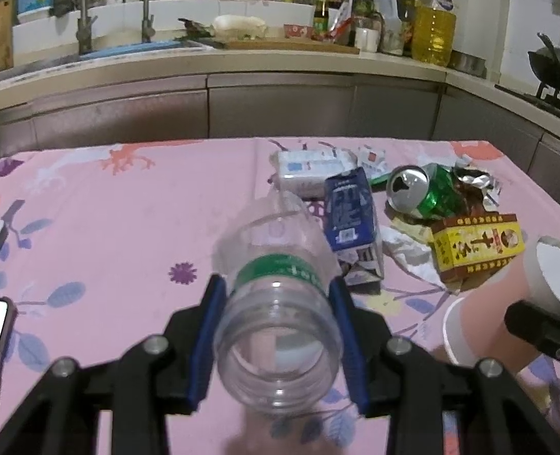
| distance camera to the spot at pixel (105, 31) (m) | 0.789 |
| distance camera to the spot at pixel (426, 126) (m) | 0.937 |
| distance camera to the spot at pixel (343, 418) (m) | 0.183 |
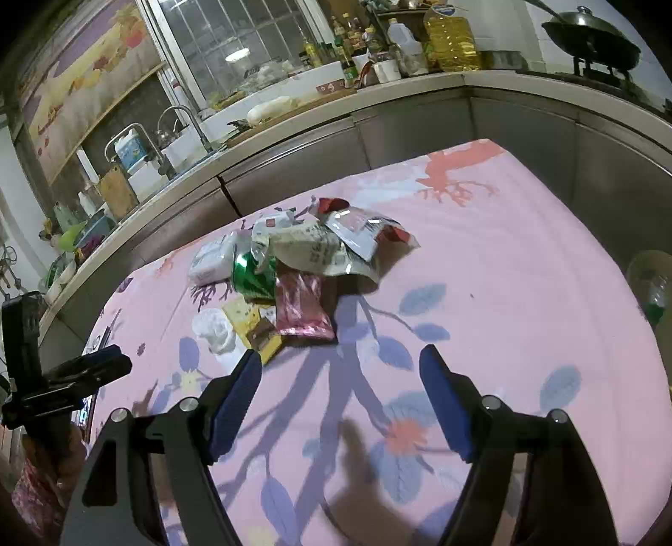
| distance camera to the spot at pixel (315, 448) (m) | 0.152 |
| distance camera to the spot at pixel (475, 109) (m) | 0.585 |
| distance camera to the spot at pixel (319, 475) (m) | 0.138 |
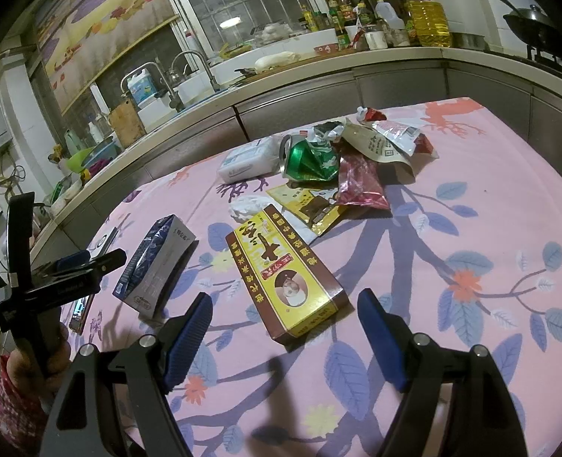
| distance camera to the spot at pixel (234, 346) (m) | 0.169 |
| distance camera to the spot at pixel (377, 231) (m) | 0.192 |
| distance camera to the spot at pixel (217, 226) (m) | 0.296 |
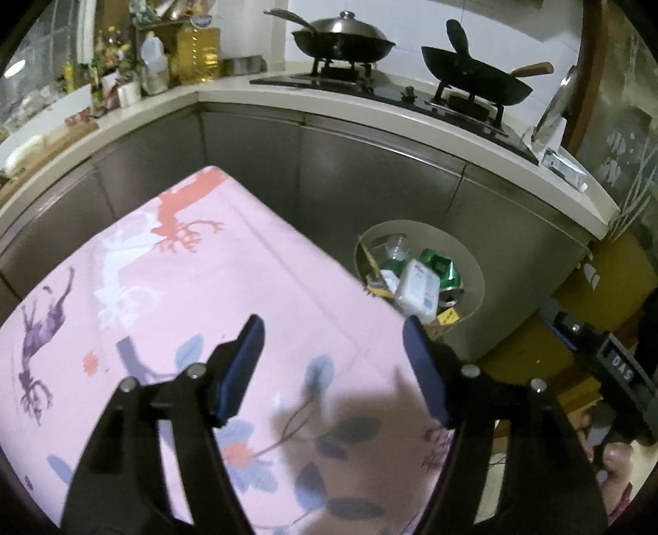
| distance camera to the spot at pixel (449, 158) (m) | 0.430 |
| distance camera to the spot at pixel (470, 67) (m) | 0.366 |
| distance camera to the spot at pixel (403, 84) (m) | 0.765 |
